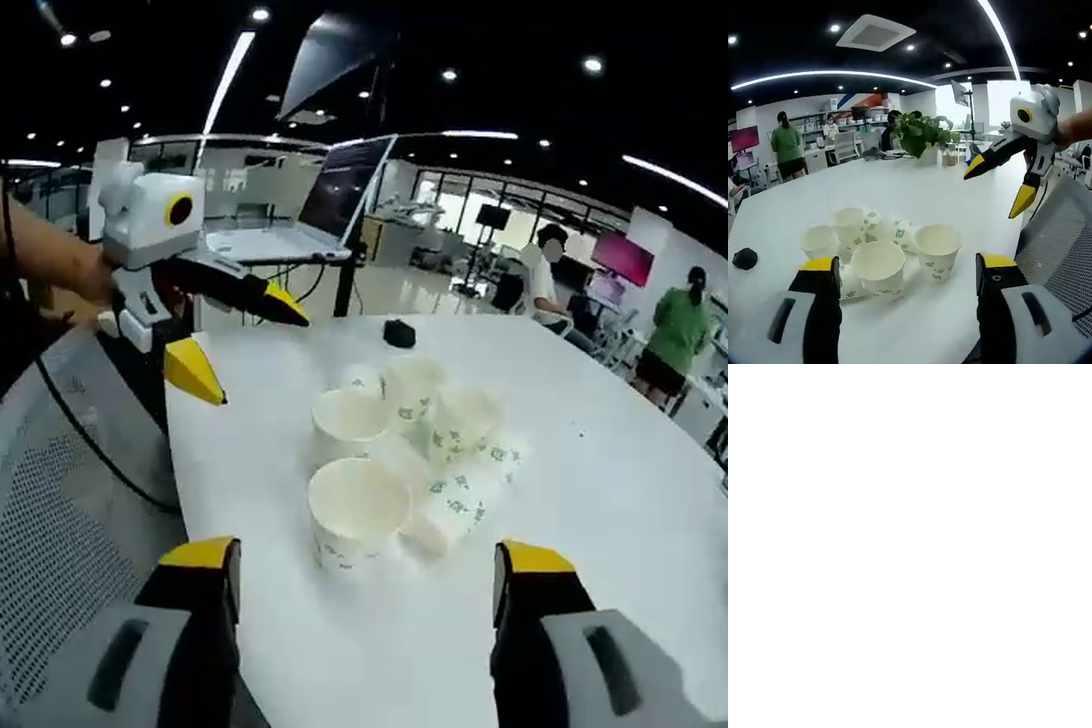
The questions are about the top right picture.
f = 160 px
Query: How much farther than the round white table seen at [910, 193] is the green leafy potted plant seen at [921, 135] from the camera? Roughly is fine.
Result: 245 mm
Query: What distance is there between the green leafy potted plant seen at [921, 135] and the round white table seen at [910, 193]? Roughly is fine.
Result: 382 mm
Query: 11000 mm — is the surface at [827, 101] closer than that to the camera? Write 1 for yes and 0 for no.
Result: 1
